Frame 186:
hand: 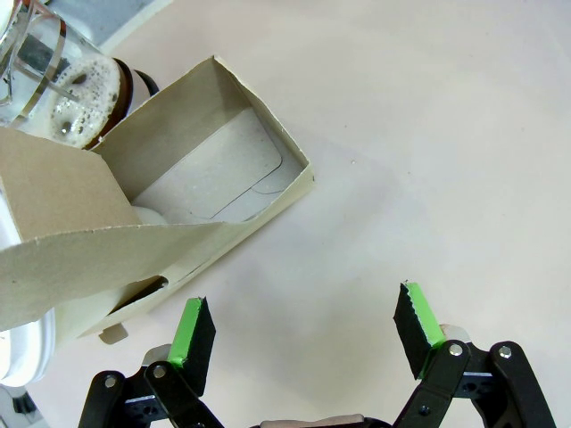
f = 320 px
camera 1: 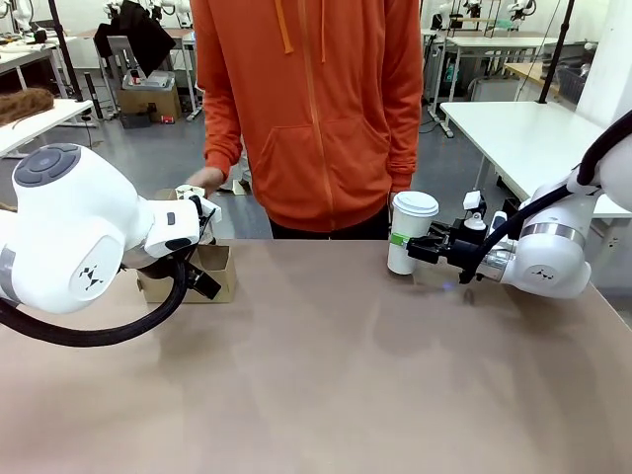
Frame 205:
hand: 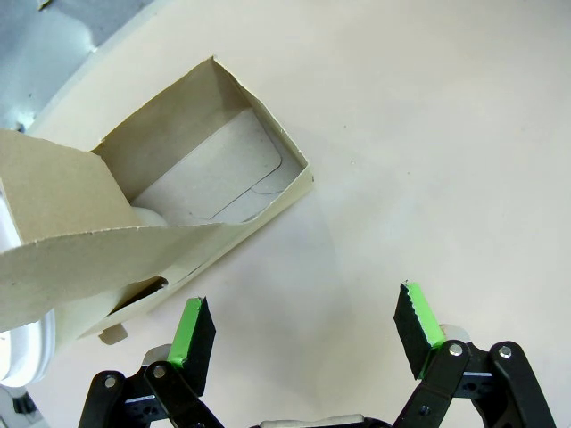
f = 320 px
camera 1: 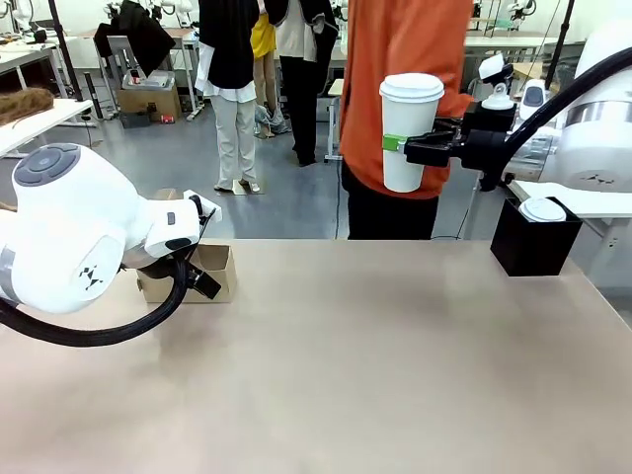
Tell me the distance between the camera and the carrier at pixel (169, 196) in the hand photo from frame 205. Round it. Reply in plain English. Around 26 centimetres.
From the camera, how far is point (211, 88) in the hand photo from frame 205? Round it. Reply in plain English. The depth is 19 centimetres.
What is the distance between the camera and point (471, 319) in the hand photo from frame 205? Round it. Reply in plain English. Roughly 22 centimetres.
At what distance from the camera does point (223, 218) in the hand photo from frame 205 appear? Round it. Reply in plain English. Estimated at 25 centimetres.
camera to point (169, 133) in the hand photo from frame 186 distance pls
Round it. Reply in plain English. Approximately 21 centimetres.
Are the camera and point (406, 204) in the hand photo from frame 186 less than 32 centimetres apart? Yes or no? yes
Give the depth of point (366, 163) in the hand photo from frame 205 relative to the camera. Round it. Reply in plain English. It's 24 centimetres away.
